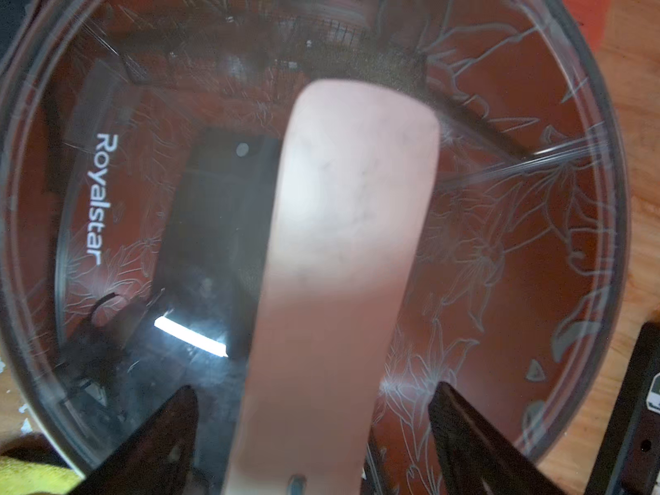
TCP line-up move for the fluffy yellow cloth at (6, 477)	left 225 mm, down 145 mm
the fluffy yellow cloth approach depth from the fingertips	44 mm
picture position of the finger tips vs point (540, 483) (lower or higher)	higher
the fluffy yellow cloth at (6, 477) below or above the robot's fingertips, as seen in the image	below
